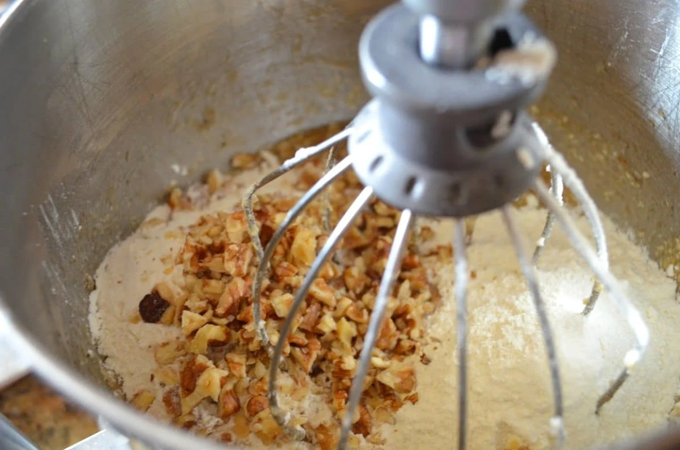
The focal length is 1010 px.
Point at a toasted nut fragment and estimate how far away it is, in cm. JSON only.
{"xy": [204, 389], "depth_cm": 34.7}
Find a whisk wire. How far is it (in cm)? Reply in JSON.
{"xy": [298, 303], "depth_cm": 30.3}
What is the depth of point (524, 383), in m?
0.355
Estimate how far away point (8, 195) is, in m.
0.316
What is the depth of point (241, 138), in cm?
42.5
